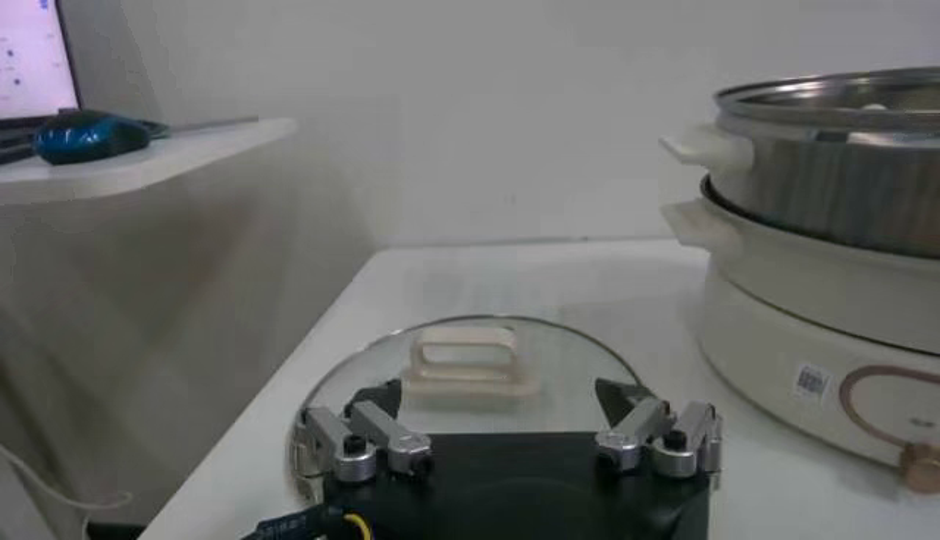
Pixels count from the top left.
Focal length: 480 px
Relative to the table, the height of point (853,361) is 7.7 cm.
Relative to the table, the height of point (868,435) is 3.1 cm.
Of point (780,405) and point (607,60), point (607,60) is higher.
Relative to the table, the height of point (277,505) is 0.0 cm.
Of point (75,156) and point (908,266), point (908,266) is lower.
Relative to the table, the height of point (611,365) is 0.0 cm.
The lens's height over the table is 26.1 cm.
